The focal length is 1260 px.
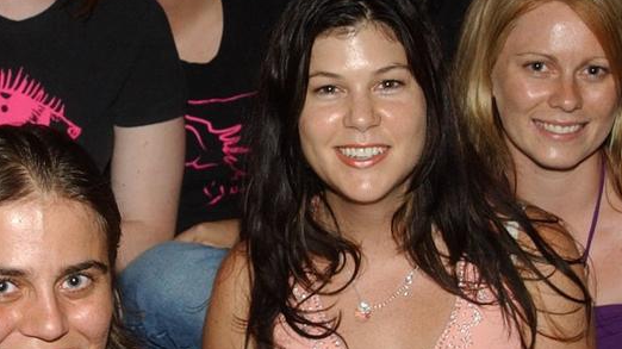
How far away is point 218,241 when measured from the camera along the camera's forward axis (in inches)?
94.6

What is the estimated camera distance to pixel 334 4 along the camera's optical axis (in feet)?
5.87

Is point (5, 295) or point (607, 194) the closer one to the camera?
point (5, 295)

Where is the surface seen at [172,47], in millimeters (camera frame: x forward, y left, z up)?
(2390, 265, 244)

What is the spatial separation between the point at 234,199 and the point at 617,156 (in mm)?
807

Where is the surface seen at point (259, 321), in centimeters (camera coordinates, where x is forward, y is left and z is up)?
(183, 8, -21)

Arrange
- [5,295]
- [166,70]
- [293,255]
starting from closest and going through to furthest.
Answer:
[5,295] → [293,255] → [166,70]

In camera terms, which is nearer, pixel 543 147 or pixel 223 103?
pixel 543 147

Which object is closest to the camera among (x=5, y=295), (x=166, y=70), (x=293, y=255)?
(x=5, y=295)

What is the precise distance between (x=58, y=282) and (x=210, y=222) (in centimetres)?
101

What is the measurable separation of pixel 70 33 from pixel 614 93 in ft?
3.14

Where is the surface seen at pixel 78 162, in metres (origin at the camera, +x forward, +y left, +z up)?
(1.55, 0.29, 0.01)

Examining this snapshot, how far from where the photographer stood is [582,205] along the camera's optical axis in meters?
2.15

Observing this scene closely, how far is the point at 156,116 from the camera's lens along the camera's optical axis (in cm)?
234

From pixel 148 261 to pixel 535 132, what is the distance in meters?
0.70

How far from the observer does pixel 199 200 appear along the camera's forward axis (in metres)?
2.58

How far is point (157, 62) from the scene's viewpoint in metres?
2.35

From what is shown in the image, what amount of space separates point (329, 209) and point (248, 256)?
141 millimetres

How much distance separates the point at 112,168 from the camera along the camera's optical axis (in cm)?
239

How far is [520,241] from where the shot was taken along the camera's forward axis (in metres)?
1.90

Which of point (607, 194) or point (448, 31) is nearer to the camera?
point (607, 194)

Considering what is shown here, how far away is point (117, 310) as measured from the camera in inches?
67.4

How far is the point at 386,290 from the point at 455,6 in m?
0.97
